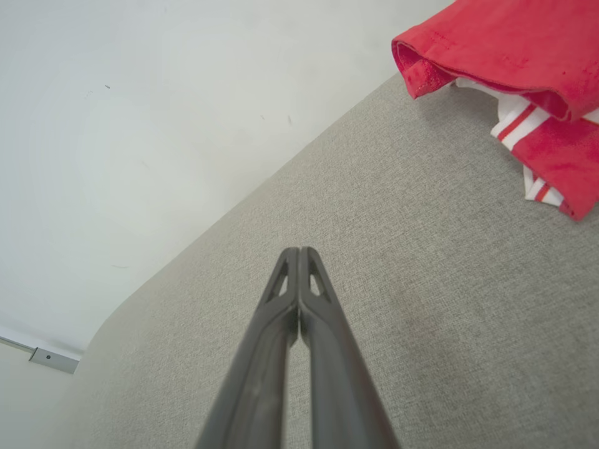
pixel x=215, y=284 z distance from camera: 12.7 inches.
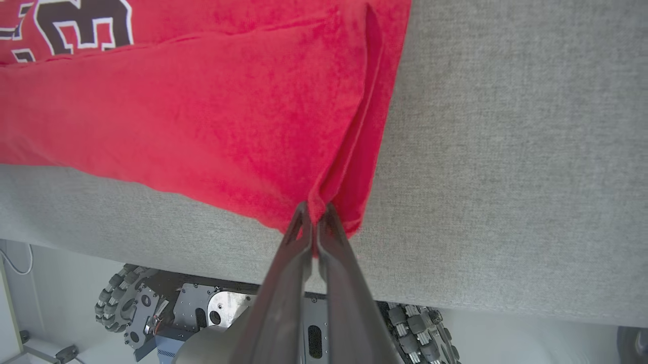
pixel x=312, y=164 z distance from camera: 5.0 inches.
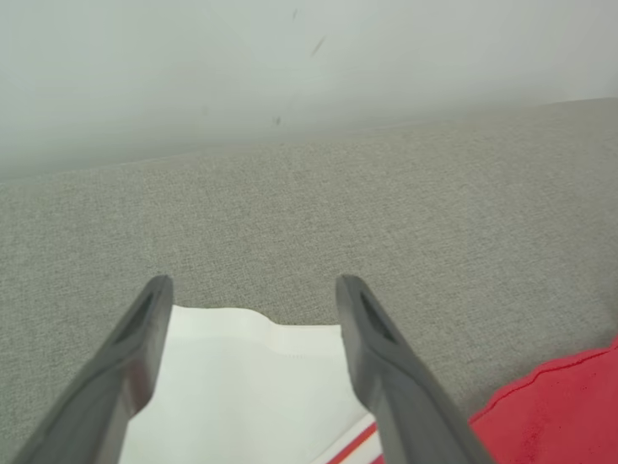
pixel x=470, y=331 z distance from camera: 9.9 inches.
